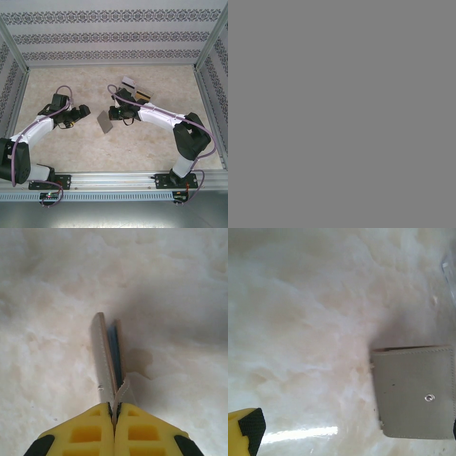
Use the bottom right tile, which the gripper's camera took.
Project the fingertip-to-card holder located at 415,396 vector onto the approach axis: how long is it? Roughly 87 millimetres
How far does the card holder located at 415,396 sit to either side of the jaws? 57 millimetres to the right
